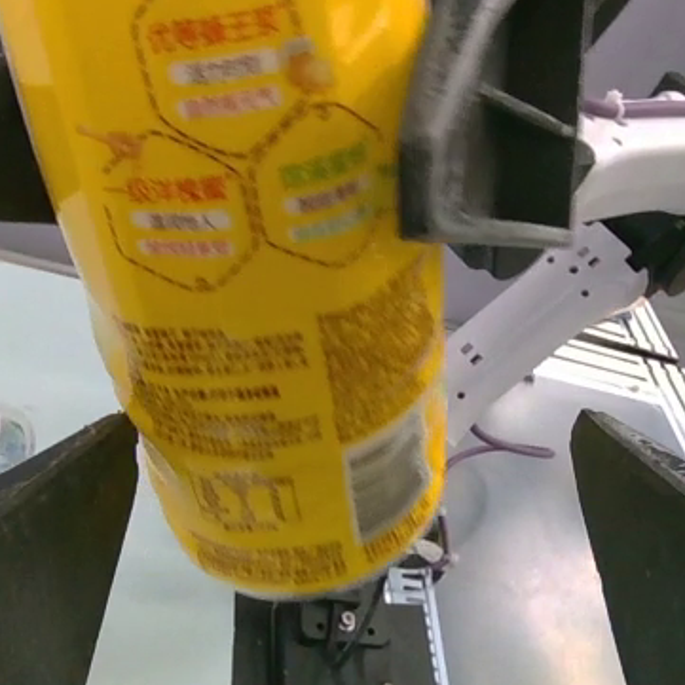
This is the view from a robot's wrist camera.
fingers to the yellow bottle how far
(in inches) 3.3in
